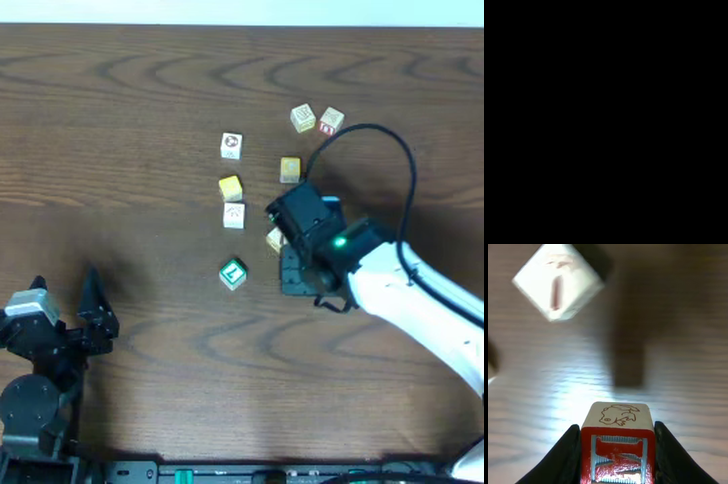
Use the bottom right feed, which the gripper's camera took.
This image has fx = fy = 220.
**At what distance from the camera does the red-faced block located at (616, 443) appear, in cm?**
Roughly 7.9cm.

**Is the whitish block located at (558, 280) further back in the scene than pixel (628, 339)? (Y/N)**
N.

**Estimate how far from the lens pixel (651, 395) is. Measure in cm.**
Roughly 14.7cm.

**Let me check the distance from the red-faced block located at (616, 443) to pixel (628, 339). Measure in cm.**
Roughly 7.7cm.

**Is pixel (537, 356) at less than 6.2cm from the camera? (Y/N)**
N.

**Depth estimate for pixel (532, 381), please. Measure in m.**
Roughly 0.154m.

